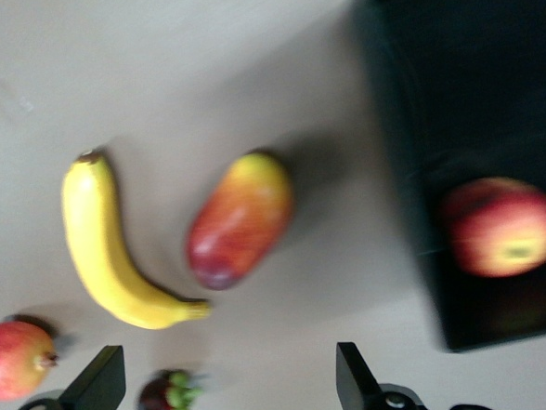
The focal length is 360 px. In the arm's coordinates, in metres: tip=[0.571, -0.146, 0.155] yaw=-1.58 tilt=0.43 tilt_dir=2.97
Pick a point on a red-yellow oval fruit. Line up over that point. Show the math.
Red-yellow oval fruit: at (239, 222)
Where the gripper would land: (251, 228)
Error right in the picture ≈ -0.008 m
Error up in the picture ≈ 0.004 m
Picture right, in the arm's axes = (cos(yaw), sin(yaw)) = (cos(-1.58), sin(-1.58)) = (-0.009, -1.000)
Picture up, in the arm's axes = (-sin(yaw), cos(yaw)) = (1.000, -0.009)
Move = error right * picture right + error up * picture up = -0.008 * (-0.009, -1.000) + 0.004 * (1.000, -0.009) = (0.004, 0.008) m
Goal = tip + move = (0.571, -0.146) + (0.004, 0.008) = (0.575, -0.138) m
Distance to move = sqrt(0.004^2 + 0.008^2) = 0.009 m
Lined up before moving (within 0.02 m)? 0.009 < 0.02, so yes
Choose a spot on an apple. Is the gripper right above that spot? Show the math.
Apple: at (500, 226)
Where the gripper would land: (251, 228)
Error right in the picture ≈ 0.169 m
Error up in the picture ≈ 0.007 m
Picture right, in the arm's axes = (cos(yaw), sin(yaw)) = (cos(-1.58), sin(-1.58)) = (-0.009, -1.000)
Picture up, in the arm's axes = (-sin(yaw), cos(yaw)) = (1.000, -0.009)
Move = error right * picture right + error up * picture up = 0.169 * (-0.009, -1.000) + 0.007 * (1.000, -0.009) = (0.005, -0.169) m
Goal = tip + move = (0.571, -0.146) + (0.005, -0.169) = (0.576, -0.315) m
Distance to move = sqrt(0.005^2 + (-0.169)^2) = 0.169 m
Lined up (within 0.02 m)? 0.169 >= 0.02, so no
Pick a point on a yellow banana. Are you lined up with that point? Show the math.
Yellow banana: at (109, 248)
Where the gripper would land: (251, 228)
Error right in the picture ≈ -0.126 m
Error up in the picture ≈ -0.039 m
Picture right, in the arm's axes = (cos(yaw), sin(yaw)) = (cos(-1.58), sin(-1.58)) = (-0.009, -1.000)
Picture up, in the arm's axes = (-sin(yaw), cos(yaw)) = (1.000, -0.009)
Move = error right * picture right + error up * picture up = -0.126 * (-0.009, -1.000) + (-0.039) * (1.000, -0.009) = (-0.038, 0.126) m
Goal = tip + move = (0.571, -0.146) + (-0.038, 0.126) = (0.533, -0.020) m
Distance to move = sqrt((-0.038)^2 + 0.126^2) = 0.132 m
Lined up (within 0.02 m)? 0.132 >= 0.02, so no
